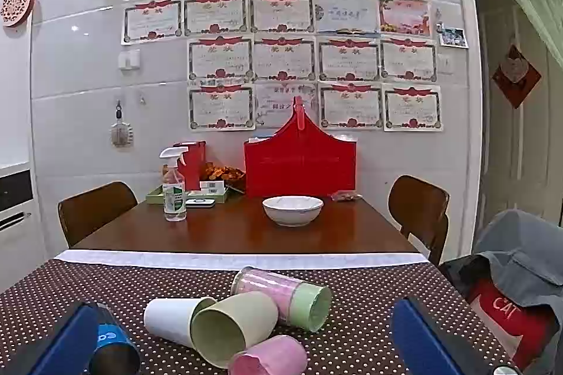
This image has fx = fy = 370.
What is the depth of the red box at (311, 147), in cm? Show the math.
True size: about 41.6 cm
Edges: (243, 147), (356, 147)
Size in pixels = 356 - 243 = 113 px
Distance from the camera = focal length * true size / size in pixels = 370 * 41.6 / 113 = 136.2 cm
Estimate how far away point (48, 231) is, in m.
1.687
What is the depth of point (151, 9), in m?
1.418
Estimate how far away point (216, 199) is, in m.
1.287
